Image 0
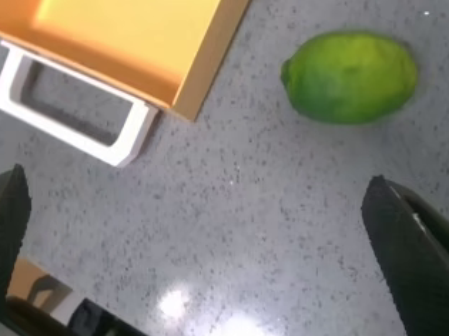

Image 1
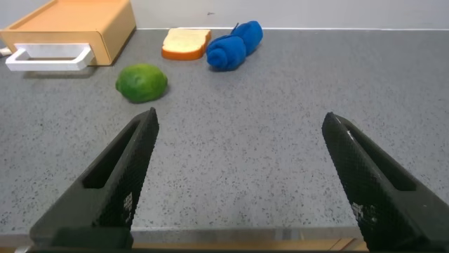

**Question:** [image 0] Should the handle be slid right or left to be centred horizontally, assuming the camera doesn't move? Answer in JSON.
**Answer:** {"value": "right"}

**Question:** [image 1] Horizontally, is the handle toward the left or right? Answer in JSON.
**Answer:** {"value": "left"}

